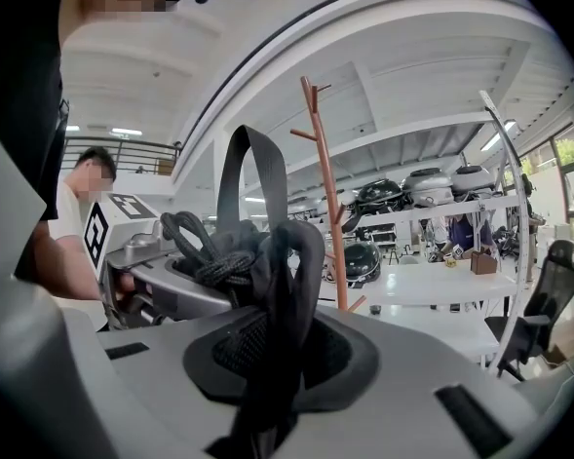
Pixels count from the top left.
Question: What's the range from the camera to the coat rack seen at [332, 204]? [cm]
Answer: Roughly 45.1 centimeters.

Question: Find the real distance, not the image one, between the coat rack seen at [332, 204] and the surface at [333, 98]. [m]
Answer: Around 1.889 meters, point to point.

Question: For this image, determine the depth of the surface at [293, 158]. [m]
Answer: I'd say 2.972 meters.

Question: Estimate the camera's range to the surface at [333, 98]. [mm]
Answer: 1440 millimeters from the camera.

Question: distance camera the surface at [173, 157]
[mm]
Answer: Close to 3159 millimeters.

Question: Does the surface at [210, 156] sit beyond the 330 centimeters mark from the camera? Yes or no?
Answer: No.

